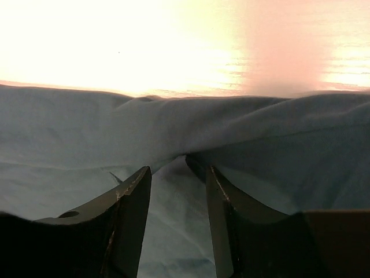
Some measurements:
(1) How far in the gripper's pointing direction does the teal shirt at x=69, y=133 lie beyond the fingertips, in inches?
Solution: 2.2
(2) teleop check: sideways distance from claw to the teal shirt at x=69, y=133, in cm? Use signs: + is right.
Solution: -9.9
